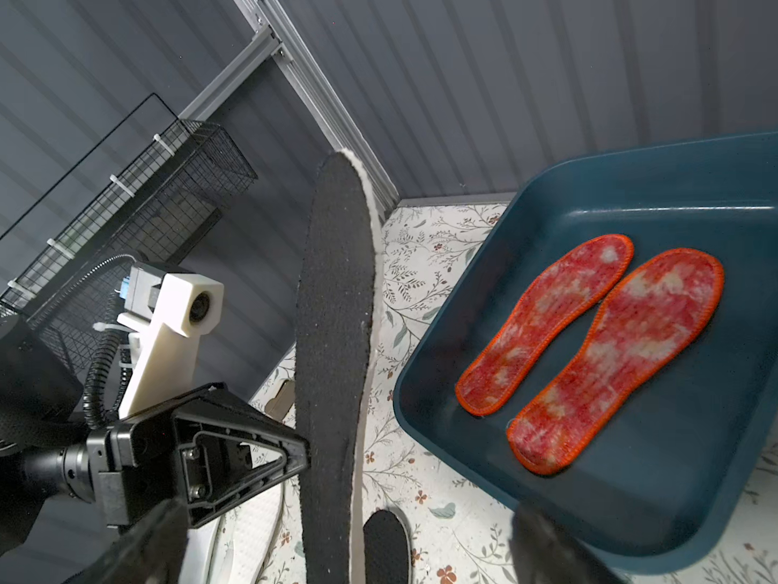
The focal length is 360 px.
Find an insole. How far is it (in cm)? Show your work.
Pixel: (654, 312)
Edges: (514, 453), (711, 256)
Apparent size = √((711 − 514)² + (453 − 256)²) = 279 px
Physical size ≈ 23.6 cm
Depth = focal length × physical size ÷ apparent size = 360 × 23.6 ÷ 279 = 30.5 cm
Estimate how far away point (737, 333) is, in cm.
28.0
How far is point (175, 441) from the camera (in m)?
0.195
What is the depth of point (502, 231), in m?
0.425
